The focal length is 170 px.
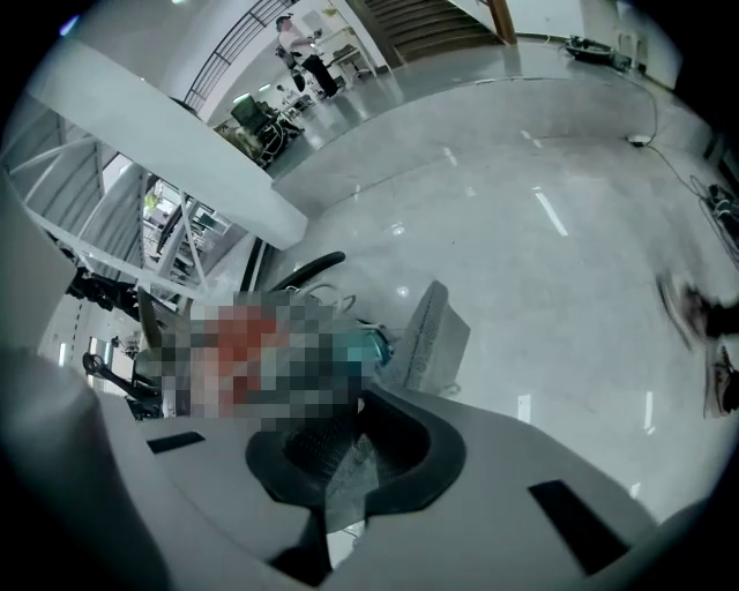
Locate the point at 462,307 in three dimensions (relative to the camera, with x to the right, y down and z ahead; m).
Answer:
(0.263, 0.032, 0.441)

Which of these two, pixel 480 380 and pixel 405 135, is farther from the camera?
pixel 405 135

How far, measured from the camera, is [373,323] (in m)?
0.57

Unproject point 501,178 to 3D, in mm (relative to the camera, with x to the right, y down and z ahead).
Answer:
(501, -434, 477)

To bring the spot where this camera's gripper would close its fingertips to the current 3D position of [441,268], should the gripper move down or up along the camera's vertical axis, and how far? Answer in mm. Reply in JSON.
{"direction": "up", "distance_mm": 137}

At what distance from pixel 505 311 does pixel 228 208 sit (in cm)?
123.2

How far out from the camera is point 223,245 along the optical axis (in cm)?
122.0

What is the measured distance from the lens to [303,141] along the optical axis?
95.1 cm

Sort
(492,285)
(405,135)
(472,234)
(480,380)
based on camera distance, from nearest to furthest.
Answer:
(480,380) < (492,285) < (472,234) < (405,135)

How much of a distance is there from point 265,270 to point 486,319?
4.148 feet

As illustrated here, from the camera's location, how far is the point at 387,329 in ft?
1.74

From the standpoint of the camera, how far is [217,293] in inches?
42.90

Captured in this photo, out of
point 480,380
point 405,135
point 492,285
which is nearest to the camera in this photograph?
point 480,380

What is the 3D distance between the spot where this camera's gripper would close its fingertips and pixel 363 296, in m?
0.52

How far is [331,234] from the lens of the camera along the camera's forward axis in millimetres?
849

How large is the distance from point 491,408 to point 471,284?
1.069 feet

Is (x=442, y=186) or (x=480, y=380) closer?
(x=480, y=380)

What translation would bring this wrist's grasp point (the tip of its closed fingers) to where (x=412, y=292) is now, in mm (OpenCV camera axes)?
(152, -63, 426)

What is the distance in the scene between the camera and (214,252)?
4.282 feet

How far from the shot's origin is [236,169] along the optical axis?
0.63 meters

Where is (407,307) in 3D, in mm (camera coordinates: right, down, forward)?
(125, 36, 526)

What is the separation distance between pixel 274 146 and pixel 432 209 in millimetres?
1517

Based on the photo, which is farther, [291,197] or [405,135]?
[291,197]

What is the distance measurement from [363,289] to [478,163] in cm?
70.7

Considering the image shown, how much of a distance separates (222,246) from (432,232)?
163.3 cm

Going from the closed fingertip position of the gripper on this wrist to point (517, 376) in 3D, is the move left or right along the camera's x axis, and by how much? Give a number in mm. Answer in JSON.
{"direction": "right", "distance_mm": 368}

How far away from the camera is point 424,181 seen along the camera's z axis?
0.65m
